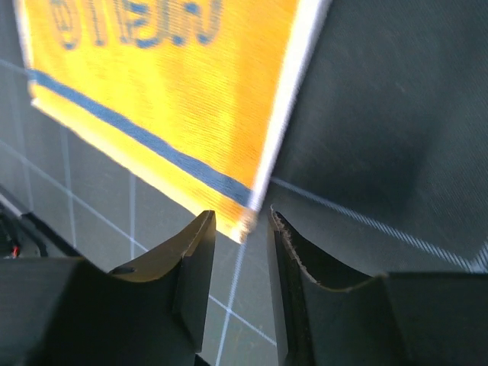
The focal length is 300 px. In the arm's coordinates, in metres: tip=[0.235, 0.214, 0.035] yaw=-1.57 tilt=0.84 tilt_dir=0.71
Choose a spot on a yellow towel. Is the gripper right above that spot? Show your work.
Yellow towel: at (170, 84)
Going straight down, the gripper lands at: (261, 207)
Offset right in the image ≈ -0.055 m
Offset up in the image ≈ 0.066 m
Image right, in the arm's axes = (cos(yaw), sin(yaw)) = (cos(-1.57), sin(-1.57)) = (0.001, -1.000)
Image up, in the arm's axes = (-sin(yaw), cos(yaw)) = (1.000, 0.001)
Move = offset right * image right + offset up * image up = -0.055 * (0.001, -1.000) + 0.066 * (1.000, 0.001) = (0.066, 0.055) m
New position = tip + move = (0.235, 0.214) + (0.066, 0.055) = (0.301, 0.269) m
Length of the move = sqrt(0.066^2 + 0.055^2) = 0.086 m
Lined up (within 0.02 m)? 0.086 >= 0.02, so no
